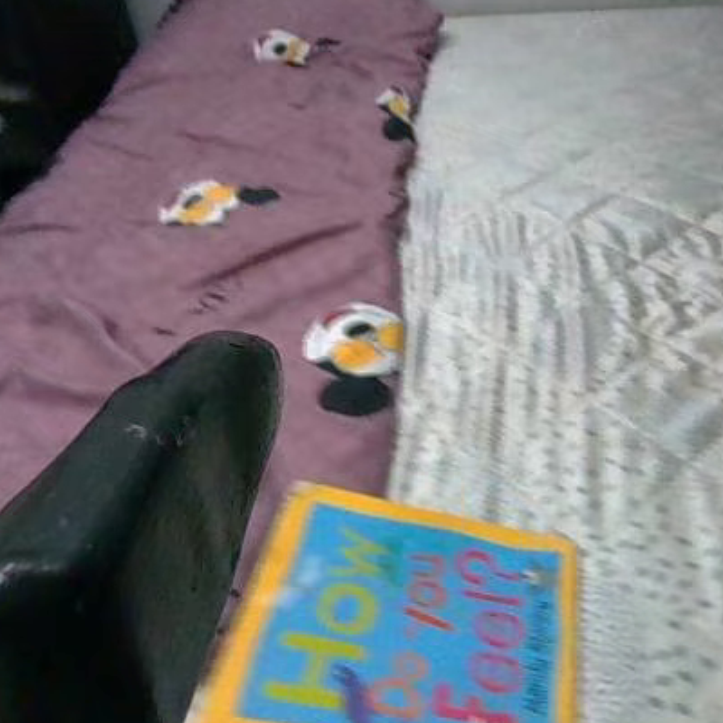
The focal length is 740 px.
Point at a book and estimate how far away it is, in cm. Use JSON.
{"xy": [398, 655], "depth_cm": 38.8}
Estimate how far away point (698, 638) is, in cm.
41.2
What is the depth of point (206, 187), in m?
0.833
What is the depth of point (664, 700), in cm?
38.7
